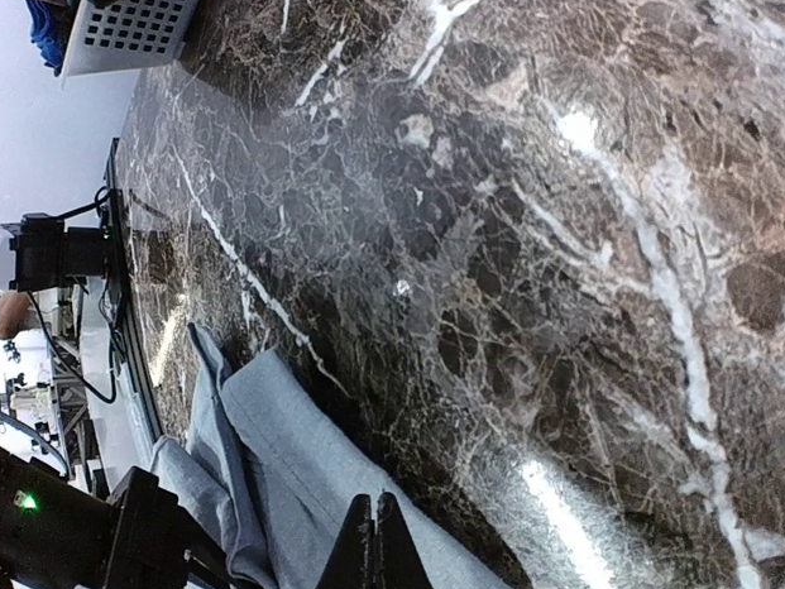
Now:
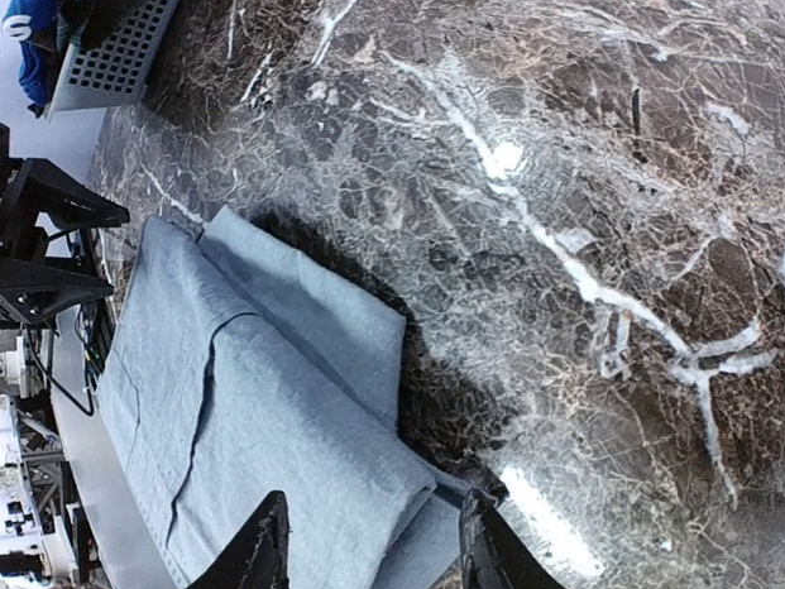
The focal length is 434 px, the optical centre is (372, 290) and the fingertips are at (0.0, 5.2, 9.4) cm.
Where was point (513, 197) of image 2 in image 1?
[714, 461]
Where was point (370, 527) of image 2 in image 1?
out of view
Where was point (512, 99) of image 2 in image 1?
[767, 297]
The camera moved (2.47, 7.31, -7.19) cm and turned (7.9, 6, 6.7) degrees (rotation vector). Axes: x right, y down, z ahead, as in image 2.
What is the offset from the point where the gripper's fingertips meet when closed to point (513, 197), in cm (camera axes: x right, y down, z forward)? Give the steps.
Match in image 1: (714, 461)
Lens distortion: too large to triangulate
Estimated depth ~ 14.6 cm
Right of the camera ~ 5.0 cm
Down from the camera ~ -3.3 cm
Offset = (right, down, depth) - fingertips = (5.0, -3.3, 14.6) - (0.0, 5.2, 9.4) = (5.0, -8.5, 5.2) cm
Between the fingers? no
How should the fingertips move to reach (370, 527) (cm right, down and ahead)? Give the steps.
Match in image 1: out of view, so can't triangulate
Estimated depth ~ 12.5 cm
Right of the camera ~ -0.1 cm
Down from the camera ~ 7.6 cm
Offset = (right, down, depth) - fingertips = (-0.1, 7.6, 12.5) - (0.0, 5.2, 9.4) = (-0.1, 2.4, 3.1) cm
Between the fingers? no
